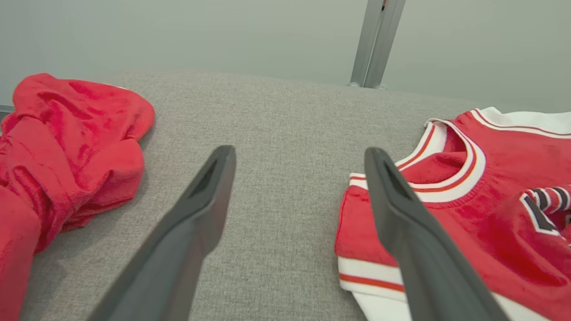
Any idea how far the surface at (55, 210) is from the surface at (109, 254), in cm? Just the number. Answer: 4.1
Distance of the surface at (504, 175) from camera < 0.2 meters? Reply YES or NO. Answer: NO
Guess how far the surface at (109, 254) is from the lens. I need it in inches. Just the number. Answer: 7.9
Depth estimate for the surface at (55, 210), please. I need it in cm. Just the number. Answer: 18.1
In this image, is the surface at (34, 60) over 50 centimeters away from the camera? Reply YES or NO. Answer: YES
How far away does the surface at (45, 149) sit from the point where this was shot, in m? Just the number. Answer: 0.205
